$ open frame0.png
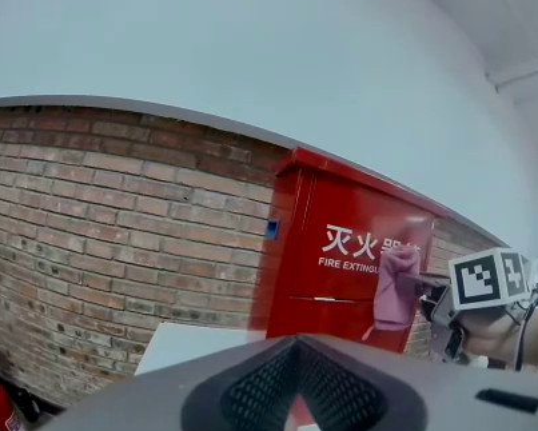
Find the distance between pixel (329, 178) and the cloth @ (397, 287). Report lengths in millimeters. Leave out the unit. 225
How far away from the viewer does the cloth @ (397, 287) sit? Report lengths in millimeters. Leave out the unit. 294
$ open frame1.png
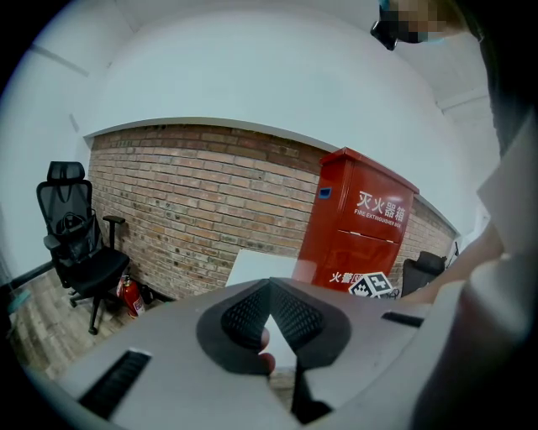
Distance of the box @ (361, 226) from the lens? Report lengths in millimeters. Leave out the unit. 319
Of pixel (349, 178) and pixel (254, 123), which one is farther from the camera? pixel (254, 123)
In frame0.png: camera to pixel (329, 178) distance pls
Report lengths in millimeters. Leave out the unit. 302
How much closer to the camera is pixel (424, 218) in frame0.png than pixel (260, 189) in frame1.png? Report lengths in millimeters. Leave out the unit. 385
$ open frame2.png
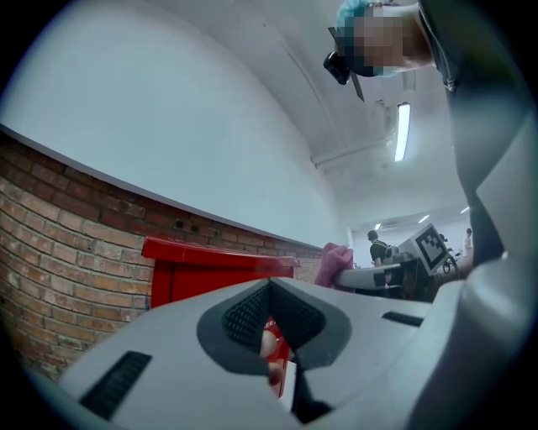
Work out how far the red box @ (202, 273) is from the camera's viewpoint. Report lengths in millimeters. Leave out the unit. 162
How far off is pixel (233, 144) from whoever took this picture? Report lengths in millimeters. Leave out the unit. 624
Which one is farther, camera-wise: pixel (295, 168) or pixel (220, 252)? pixel (295, 168)
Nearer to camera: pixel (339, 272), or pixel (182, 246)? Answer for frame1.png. pixel (339, 272)
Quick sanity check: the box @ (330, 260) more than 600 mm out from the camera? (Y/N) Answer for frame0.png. N
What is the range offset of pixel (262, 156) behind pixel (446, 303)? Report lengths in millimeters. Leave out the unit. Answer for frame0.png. 538
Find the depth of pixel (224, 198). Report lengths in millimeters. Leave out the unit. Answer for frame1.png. 722
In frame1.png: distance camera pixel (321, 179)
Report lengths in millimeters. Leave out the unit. 439
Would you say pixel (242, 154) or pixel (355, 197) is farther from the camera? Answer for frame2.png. pixel (355, 197)
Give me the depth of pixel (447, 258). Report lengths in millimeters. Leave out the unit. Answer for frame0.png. 961
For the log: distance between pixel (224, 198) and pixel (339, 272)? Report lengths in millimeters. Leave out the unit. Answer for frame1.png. 665
